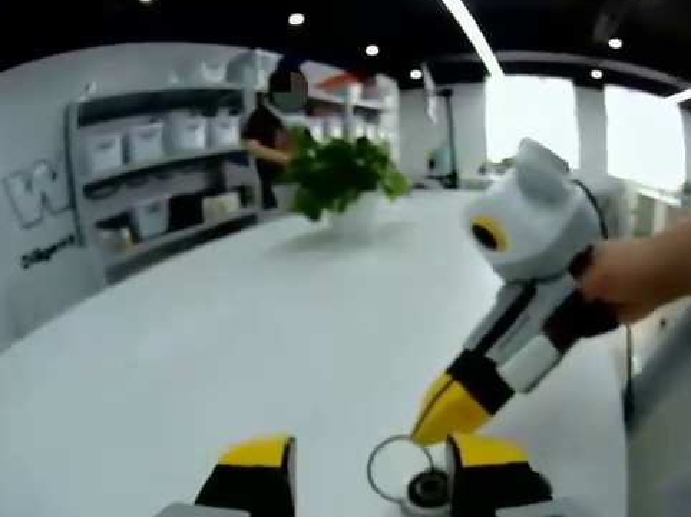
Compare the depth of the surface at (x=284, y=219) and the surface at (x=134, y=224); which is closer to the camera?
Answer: That's the surface at (x=284, y=219).
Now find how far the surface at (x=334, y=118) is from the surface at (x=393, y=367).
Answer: Somewhere around 3.58 m.
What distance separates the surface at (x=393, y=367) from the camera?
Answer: Somewhere near 0.31 m.
